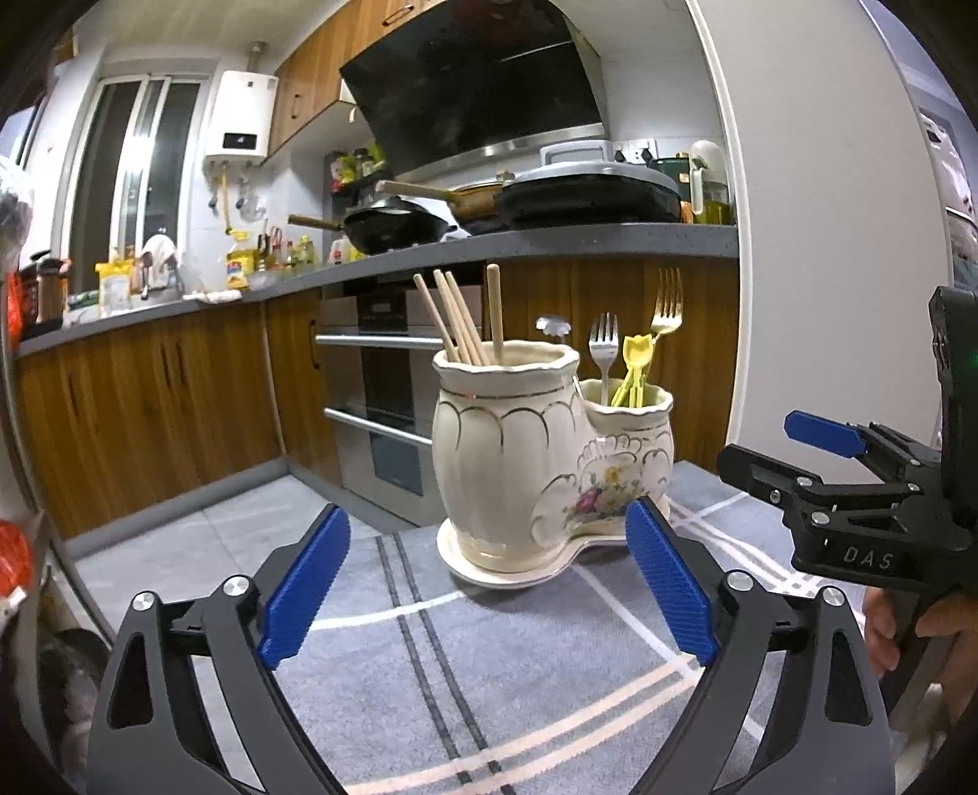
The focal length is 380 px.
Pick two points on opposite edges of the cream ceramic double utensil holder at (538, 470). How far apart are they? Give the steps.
Actual size ≈ 14.9 cm
Edge pixels: (552, 344), (552, 576)
Apparent size = 576 - 344 = 232 px
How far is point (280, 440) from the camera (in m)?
1.42
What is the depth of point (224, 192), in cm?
135.3
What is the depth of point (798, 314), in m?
0.29
